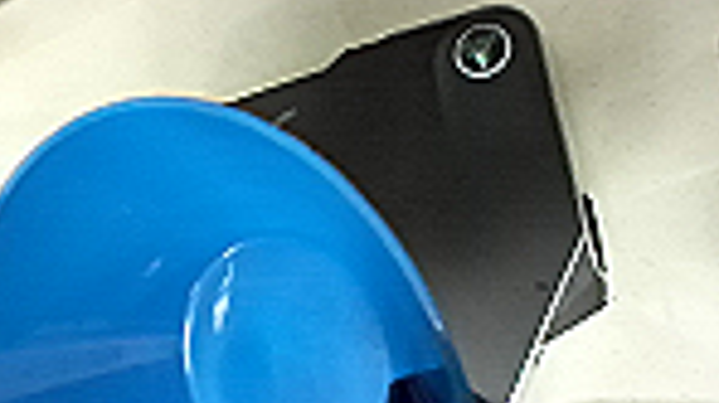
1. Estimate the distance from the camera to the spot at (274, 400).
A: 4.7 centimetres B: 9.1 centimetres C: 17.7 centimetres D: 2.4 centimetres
C
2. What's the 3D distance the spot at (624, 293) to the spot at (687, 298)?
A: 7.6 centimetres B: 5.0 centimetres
A
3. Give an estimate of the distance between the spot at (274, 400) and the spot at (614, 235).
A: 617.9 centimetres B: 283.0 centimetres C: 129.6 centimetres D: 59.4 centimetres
D
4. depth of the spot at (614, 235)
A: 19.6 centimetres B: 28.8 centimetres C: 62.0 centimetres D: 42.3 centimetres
C
